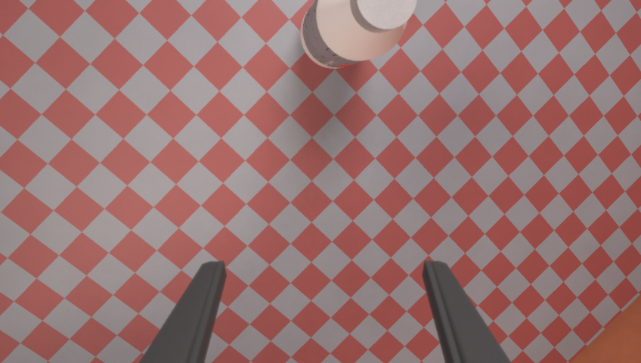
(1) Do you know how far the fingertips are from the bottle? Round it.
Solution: 5 inches
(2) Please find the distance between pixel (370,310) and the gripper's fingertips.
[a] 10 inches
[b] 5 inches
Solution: a
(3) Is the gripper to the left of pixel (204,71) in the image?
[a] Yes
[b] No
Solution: b
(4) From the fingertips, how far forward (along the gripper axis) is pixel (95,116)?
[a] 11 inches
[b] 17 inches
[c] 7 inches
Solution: c
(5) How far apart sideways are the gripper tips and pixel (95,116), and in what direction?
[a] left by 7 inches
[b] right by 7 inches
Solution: a
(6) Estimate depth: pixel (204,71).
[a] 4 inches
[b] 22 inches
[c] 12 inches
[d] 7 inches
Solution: c
